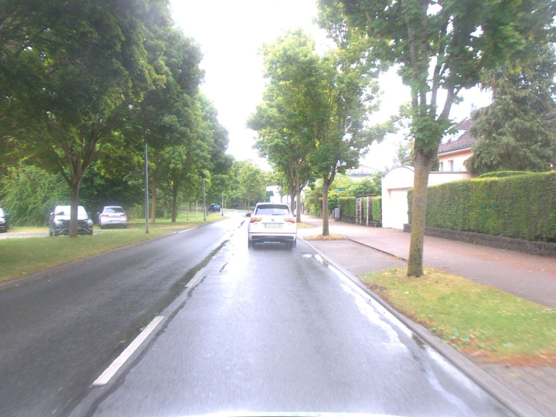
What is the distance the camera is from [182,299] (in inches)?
363

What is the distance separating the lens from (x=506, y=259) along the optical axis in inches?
574

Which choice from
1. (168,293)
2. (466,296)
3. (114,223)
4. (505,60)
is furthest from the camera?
(114,223)

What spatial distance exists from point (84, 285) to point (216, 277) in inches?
110

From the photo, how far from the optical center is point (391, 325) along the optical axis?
7.38 metres

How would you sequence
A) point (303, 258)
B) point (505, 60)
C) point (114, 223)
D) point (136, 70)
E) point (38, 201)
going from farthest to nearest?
1. point (38, 201)
2. point (114, 223)
3. point (303, 258)
4. point (136, 70)
5. point (505, 60)

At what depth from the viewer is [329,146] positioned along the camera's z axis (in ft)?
84.4

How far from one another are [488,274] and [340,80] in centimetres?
1606

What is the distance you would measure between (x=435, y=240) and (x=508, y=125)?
32.4 feet

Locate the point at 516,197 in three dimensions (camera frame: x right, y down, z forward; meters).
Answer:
(7.09, -0.31, 16.72)

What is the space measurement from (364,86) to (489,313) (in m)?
17.6

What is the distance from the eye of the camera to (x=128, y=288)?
10.3 m

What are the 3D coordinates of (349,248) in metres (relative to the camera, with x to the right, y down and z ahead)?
(2.53, 1.36, 19.88)

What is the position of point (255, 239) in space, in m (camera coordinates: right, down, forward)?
(-0.78, 1.04, 19.79)

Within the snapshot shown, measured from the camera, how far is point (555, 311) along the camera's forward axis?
7.27 metres

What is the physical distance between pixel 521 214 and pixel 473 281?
288 inches

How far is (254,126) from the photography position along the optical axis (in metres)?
27.3

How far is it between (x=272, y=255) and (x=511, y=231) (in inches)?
290

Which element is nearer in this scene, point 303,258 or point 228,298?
point 228,298

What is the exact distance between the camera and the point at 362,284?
11.3 meters

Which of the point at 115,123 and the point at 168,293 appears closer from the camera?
the point at 168,293

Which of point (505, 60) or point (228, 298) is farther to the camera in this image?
point (505, 60)

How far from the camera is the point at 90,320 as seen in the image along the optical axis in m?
7.47
